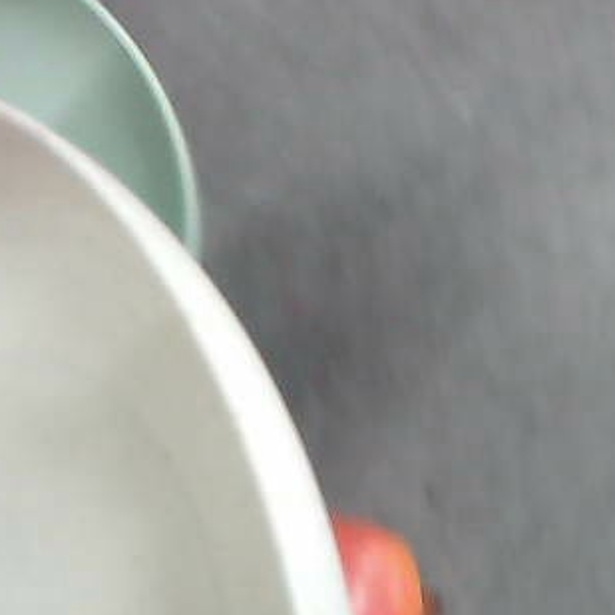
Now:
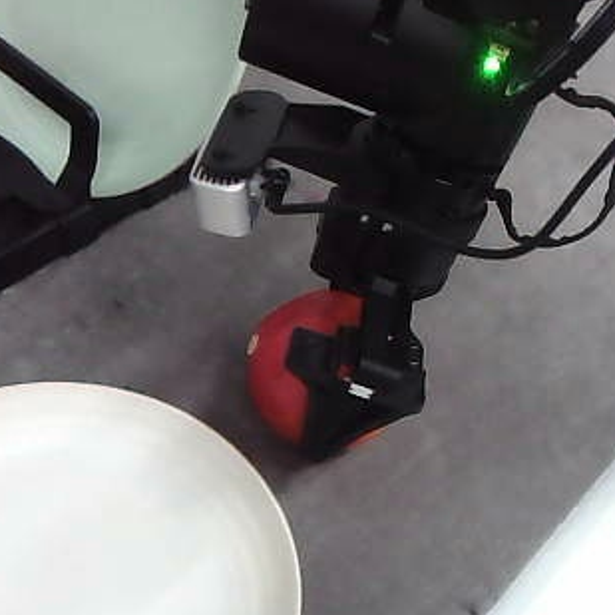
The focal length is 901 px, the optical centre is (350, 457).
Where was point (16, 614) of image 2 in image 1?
out of view
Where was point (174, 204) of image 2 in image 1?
hidden
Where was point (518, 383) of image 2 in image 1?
[554, 505]
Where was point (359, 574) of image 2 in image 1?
out of view
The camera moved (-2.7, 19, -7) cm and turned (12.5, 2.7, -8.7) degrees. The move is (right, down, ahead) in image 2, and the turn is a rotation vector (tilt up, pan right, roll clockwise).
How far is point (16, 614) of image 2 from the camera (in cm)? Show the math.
Same point in image 1: out of view, so can't triangulate
Depth by eye ≈ 38.6 cm
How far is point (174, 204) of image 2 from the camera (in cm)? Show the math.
Same point in image 1: hidden, so can't triangulate
Depth by eye ≈ 55.2 cm
